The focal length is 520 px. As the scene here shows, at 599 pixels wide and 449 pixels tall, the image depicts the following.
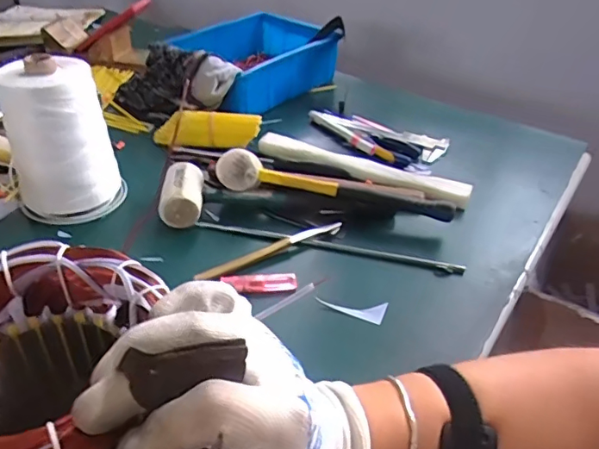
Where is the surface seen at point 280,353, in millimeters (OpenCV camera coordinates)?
(-9, 60, 242)

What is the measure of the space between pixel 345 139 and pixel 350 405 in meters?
0.60

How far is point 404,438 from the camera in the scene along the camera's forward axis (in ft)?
0.93

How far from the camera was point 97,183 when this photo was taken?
24.79 inches

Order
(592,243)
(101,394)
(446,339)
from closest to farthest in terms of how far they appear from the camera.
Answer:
(101,394)
(446,339)
(592,243)

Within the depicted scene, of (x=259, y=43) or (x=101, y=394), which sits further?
(x=259, y=43)

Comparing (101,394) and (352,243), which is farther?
(352,243)

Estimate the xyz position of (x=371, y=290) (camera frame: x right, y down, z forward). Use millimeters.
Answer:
(74, 69, 546)

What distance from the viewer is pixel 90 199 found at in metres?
0.62

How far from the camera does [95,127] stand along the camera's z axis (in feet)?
2.00

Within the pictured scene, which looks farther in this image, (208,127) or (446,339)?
(208,127)

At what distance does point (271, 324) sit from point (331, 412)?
0.25 m

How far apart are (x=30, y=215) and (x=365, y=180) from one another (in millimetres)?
422

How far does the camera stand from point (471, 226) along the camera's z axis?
65.9 cm

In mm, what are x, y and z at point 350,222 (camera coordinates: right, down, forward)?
(62, -2, 636)

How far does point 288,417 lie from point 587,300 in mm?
1352

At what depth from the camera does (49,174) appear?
1.946ft

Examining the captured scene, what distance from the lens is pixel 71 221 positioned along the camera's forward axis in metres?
0.61

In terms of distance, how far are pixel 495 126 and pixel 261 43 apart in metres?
0.52

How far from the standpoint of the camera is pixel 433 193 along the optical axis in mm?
687

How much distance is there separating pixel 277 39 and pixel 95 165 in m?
0.60

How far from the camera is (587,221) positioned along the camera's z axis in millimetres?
1220

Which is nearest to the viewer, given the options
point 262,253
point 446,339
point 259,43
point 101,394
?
point 101,394
